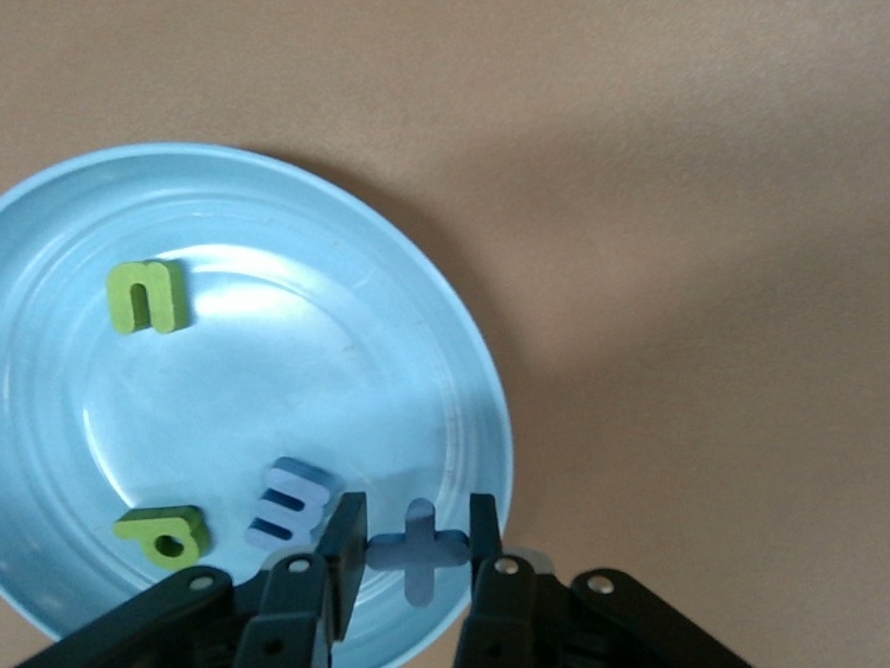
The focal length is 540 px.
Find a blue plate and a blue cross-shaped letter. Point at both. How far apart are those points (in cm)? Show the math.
Blue plate: at (331, 354), depth ~ 18.7 cm
Blue cross-shaped letter: at (419, 550), depth ~ 14.9 cm
Gap in the image plane ~ 6.2 cm
Depth gap = 18.7 - 14.9 = 3.8 cm
Straight-line distance = sqrt(gap in the image plane**2 + depth gap**2) = sqrt(6.2**2 + 3.8**2) = 7.3 cm
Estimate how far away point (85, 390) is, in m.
0.194
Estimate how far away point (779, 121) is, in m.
0.165
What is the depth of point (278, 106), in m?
0.172
